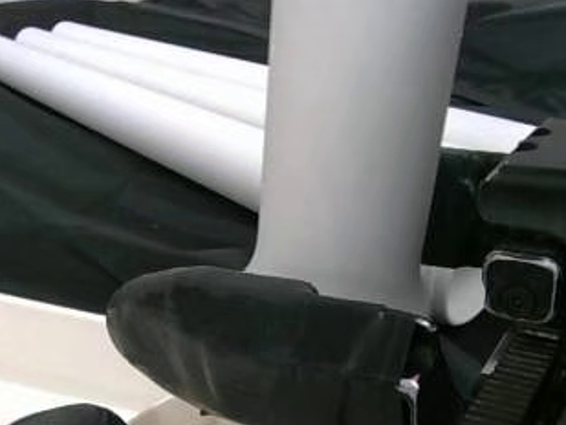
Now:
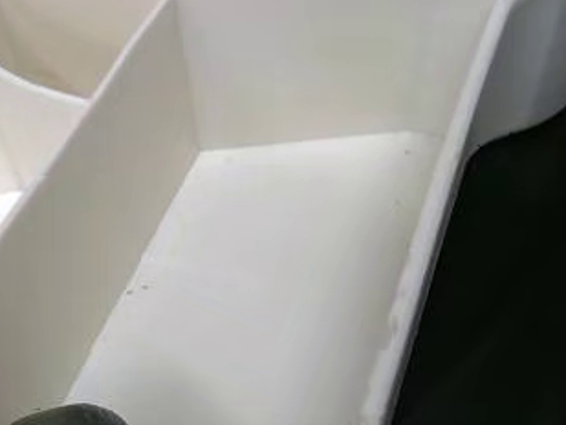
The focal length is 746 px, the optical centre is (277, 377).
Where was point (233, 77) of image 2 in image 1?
out of view
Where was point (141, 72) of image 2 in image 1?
out of view
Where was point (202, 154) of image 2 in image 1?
out of view
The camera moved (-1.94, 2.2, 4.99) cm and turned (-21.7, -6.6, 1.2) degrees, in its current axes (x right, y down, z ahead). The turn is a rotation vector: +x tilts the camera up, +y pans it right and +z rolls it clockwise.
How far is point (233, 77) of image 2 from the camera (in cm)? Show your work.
Match in image 1: out of view, so can't triangulate
Depth by eye ≈ 15.5 cm
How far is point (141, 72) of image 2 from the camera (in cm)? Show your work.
Match in image 1: out of view, so can't triangulate
Depth by eye ≈ 13.9 cm
